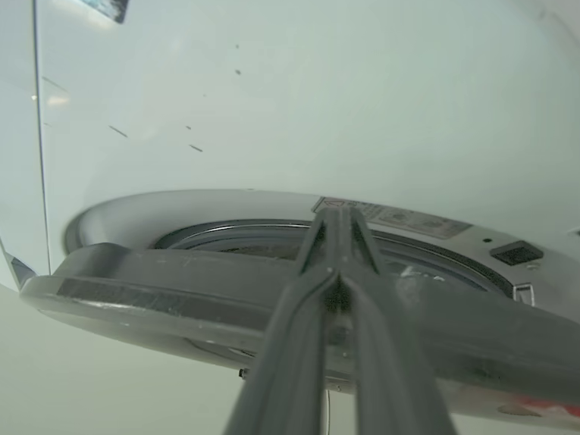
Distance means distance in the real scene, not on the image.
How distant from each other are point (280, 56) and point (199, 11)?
0.025 meters

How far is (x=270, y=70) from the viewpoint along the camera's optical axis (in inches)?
4.61

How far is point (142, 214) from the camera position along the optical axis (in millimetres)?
257

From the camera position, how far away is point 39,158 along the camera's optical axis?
19.4cm

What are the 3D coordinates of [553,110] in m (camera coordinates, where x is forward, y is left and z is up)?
(0.110, -0.084, 0.034)

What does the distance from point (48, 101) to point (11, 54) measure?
22mm

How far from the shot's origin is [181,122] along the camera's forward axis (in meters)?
0.148

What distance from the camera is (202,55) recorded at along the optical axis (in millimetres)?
118

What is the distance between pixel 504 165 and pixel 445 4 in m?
0.069

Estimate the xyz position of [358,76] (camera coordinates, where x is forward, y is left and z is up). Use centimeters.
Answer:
(11.2, -2.1, 4.3)

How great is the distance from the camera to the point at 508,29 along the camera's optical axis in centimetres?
9.2

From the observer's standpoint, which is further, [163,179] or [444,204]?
[163,179]

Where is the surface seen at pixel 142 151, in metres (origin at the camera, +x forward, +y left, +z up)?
(0.169, 0.064, 0.029)

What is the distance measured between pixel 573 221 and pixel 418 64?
112 mm

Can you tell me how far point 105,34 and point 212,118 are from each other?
0.137 ft

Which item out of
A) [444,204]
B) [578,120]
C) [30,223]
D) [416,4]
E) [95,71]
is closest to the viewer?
[416,4]

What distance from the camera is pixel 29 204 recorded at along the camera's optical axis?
245 mm

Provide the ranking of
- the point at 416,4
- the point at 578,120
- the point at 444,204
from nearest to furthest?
the point at 416,4, the point at 578,120, the point at 444,204

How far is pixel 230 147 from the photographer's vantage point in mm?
155

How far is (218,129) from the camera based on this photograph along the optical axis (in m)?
0.146

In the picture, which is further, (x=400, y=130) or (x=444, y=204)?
(x=444, y=204)

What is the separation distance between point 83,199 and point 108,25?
0.132 m

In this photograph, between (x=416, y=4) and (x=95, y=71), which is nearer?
(x=416, y=4)
